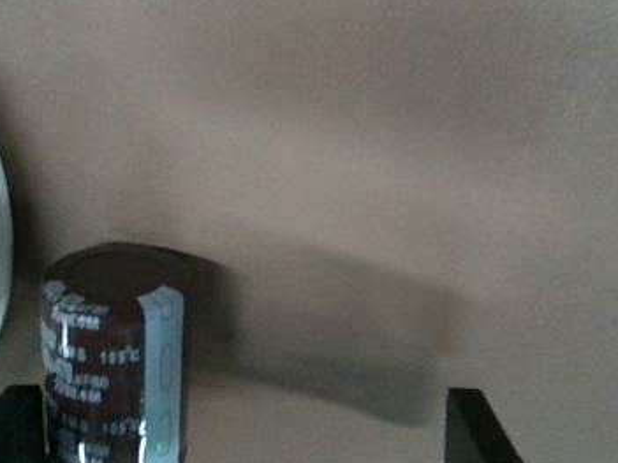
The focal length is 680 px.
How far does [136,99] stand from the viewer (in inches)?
5.35

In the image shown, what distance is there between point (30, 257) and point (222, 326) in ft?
0.152

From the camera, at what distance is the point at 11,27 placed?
0.131 meters

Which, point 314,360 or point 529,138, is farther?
point 314,360

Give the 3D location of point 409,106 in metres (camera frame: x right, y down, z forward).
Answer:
(0.020, -0.025, 0.133)

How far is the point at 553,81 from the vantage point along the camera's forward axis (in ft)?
0.423

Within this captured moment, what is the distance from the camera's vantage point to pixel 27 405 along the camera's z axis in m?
0.144

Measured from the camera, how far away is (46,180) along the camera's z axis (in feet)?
0.476

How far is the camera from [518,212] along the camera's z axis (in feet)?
0.462

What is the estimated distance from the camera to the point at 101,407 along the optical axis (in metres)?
0.133

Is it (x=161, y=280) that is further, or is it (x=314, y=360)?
(x=314, y=360)

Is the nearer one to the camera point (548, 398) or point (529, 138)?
point (529, 138)

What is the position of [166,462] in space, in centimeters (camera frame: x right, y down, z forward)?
(-3.0, 4.8, 14.6)

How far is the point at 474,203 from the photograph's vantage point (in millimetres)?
141

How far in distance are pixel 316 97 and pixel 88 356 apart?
6.5cm

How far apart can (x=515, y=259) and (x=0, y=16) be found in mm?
116

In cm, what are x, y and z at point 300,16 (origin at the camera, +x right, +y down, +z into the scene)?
(-0.2, -4.1, 12.7)

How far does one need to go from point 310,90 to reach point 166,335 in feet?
0.182

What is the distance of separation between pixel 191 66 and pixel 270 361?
0.231 ft

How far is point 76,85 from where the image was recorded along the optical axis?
13.5cm

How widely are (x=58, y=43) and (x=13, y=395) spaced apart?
2.90 inches
